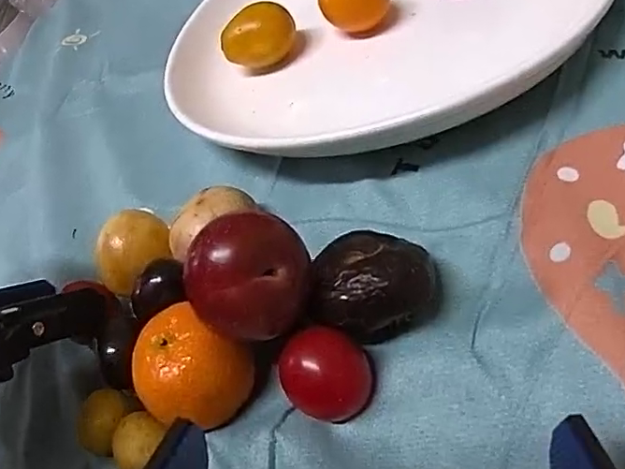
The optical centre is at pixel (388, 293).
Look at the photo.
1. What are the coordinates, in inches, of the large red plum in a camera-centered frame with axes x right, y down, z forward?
[-1.6, 0.0, 6.6]
